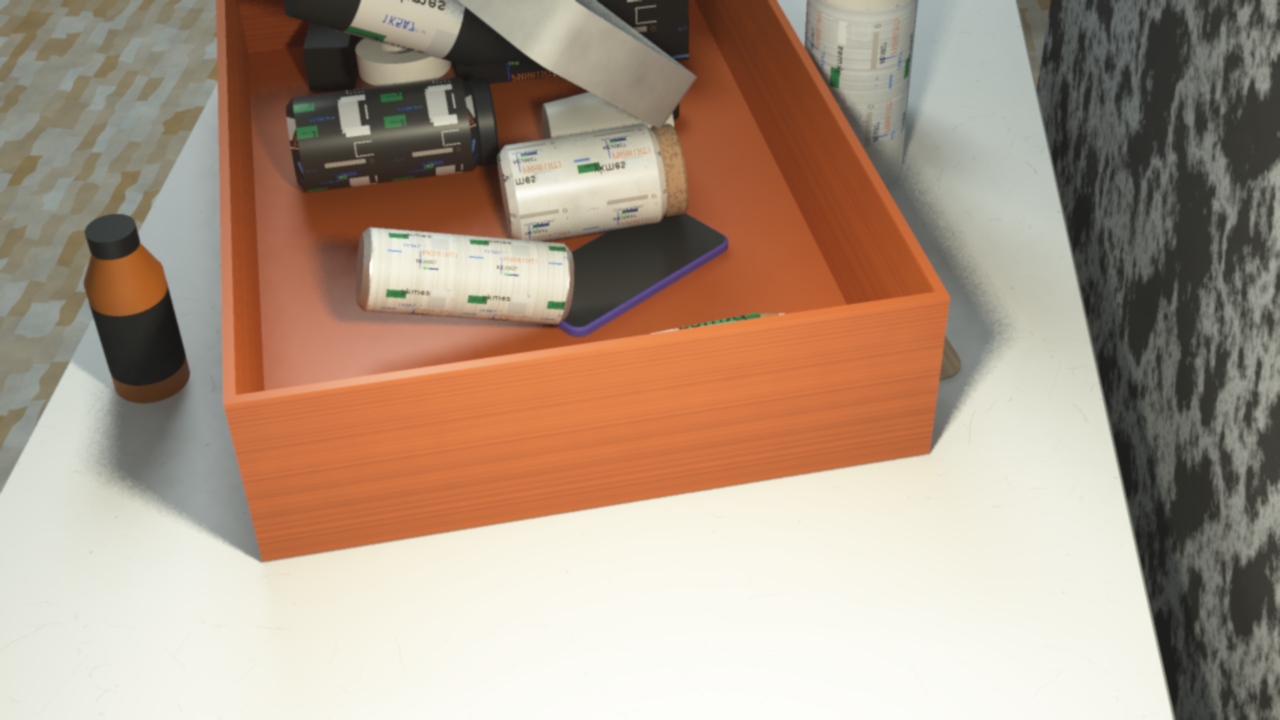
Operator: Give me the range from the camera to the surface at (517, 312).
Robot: 104 cm.
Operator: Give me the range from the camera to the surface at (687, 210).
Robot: 118 cm.
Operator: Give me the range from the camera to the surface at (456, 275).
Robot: 102 cm.
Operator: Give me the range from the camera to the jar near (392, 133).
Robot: 117 cm.
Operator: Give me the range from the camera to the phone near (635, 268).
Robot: 111 cm.
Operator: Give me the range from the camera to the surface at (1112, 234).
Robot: 125 cm.
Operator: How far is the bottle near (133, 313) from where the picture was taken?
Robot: 99 cm.
